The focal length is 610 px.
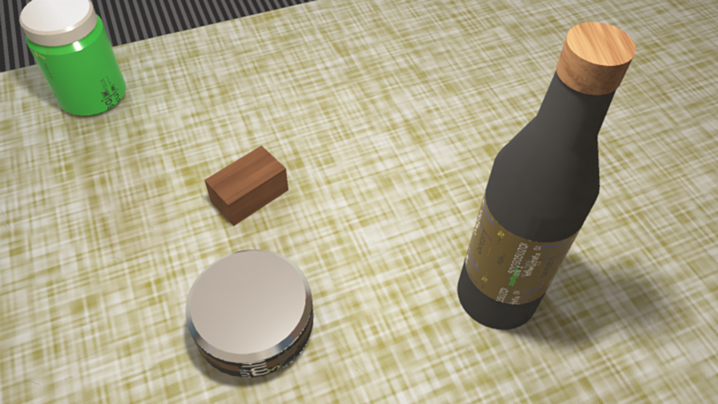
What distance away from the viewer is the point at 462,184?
51.6 cm

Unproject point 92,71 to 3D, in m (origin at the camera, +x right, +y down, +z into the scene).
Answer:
(-0.227, -0.111, 0.519)

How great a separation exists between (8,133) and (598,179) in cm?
49.3

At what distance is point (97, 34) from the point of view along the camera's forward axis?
1.668 ft

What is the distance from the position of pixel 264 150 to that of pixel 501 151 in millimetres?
219

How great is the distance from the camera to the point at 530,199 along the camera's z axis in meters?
0.324

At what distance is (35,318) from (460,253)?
31.6 centimetres

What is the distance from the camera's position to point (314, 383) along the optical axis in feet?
1.348

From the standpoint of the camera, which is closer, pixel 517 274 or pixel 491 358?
pixel 517 274

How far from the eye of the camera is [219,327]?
0.396m

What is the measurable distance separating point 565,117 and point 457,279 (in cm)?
19.9

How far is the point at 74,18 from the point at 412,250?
12.99 inches

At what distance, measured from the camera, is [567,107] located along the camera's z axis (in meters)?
0.285

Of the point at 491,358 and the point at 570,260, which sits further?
the point at 570,260

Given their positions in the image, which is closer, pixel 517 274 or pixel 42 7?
pixel 517 274

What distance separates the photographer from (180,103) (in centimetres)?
56.8

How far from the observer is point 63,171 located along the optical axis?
1.696 ft

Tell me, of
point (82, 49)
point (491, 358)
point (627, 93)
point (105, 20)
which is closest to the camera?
point (491, 358)

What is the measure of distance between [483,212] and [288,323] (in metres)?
0.146

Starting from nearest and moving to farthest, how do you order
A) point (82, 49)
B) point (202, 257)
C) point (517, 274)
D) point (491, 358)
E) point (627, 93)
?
point (517, 274) → point (491, 358) → point (202, 257) → point (82, 49) → point (627, 93)

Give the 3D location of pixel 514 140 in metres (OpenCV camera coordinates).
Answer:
(0.085, -0.034, 0.333)

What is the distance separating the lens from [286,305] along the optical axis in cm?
40.7

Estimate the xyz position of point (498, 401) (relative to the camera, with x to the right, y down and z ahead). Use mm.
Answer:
(93, 133, 406)
